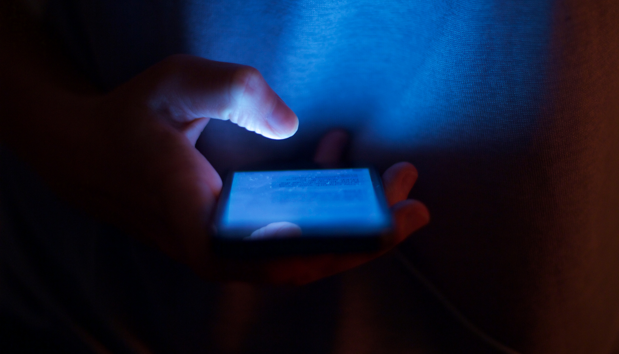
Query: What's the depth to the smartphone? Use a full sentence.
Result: From the lens, the smartphone is about 14.4 cm away.
